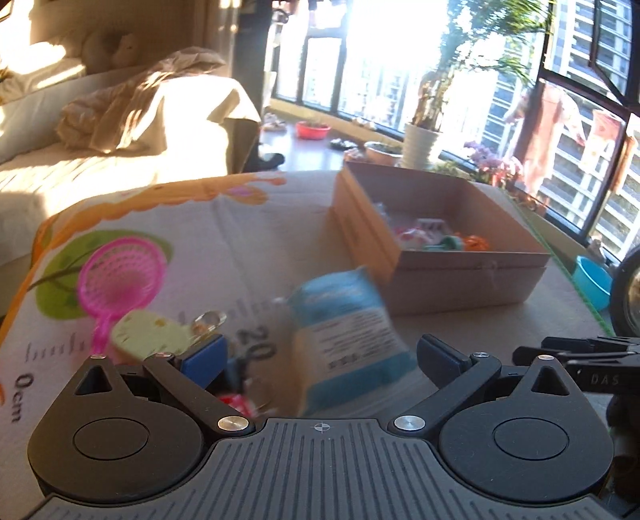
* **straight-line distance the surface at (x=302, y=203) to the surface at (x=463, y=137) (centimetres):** 211
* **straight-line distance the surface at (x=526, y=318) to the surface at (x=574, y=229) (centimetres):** 191
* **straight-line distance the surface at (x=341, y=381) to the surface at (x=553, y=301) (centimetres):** 32
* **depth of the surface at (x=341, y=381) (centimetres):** 16
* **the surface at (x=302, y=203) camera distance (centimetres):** 39
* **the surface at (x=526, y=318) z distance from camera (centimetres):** 27
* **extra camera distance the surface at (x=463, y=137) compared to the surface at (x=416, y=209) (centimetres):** 155
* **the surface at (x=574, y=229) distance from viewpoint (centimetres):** 146
